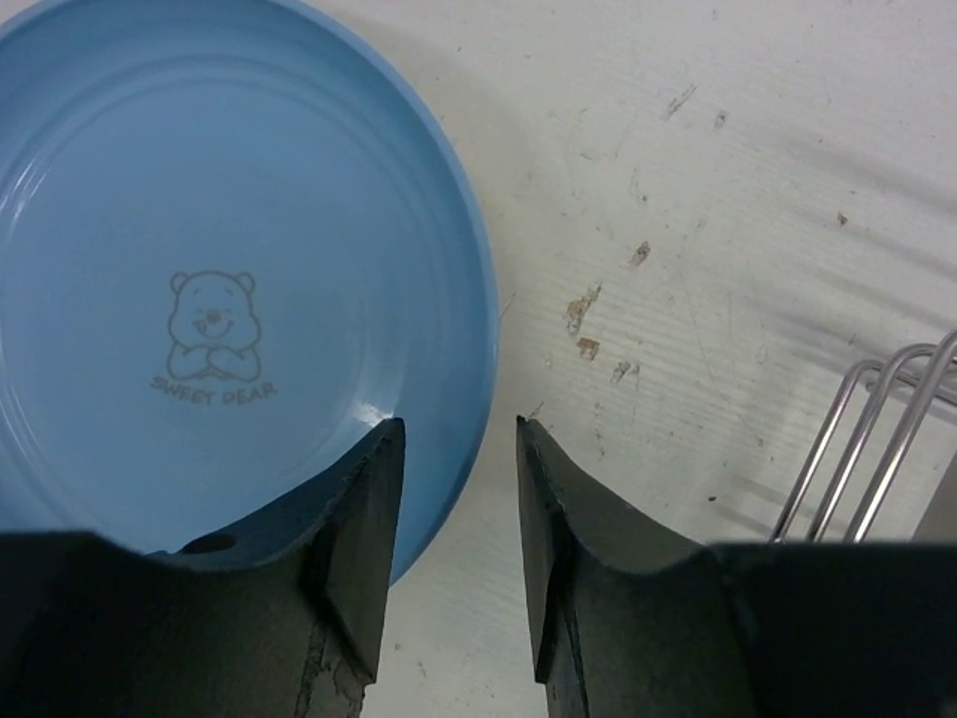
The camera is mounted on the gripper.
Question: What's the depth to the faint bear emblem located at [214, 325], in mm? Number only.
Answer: 209

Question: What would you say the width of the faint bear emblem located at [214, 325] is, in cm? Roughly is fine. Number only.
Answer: 3

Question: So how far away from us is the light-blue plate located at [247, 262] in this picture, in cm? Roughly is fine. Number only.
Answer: 21

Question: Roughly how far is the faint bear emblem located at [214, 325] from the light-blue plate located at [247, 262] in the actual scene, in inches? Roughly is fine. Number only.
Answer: 1

